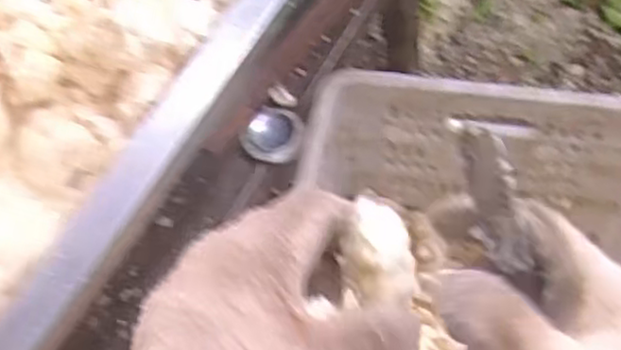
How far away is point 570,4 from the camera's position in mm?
1091

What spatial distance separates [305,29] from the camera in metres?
0.755

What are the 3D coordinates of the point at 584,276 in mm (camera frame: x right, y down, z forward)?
(112, 41, 295)

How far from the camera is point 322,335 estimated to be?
0.278 metres

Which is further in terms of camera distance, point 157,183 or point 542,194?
point 542,194

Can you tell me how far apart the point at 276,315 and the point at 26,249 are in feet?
0.831

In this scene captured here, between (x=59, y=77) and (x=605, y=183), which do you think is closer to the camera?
(x=59, y=77)

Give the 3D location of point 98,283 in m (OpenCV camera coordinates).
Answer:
(-0.130, 0.066, 0.439)

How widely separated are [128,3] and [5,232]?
175mm

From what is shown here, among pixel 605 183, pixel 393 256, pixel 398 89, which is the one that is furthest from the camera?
pixel 605 183

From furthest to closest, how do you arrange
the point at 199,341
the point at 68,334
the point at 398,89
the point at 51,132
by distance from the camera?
1. the point at 398,89
2. the point at 51,132
3. the point at 68,334
4. the point at 199,341

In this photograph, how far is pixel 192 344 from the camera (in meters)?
0.267

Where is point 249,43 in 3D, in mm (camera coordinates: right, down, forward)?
(-44, -94, 514)

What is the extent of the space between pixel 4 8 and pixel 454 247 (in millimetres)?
375

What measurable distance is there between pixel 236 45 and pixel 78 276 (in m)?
0.195

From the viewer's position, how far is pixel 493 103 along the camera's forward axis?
711mm

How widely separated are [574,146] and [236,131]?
1.134ft

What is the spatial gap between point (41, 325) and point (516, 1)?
90.4cm

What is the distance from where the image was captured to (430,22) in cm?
108.4

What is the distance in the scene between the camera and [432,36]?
42.17 inches

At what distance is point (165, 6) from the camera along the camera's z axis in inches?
21.09

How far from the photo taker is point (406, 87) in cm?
71.3

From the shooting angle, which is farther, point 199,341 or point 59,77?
point 59,77
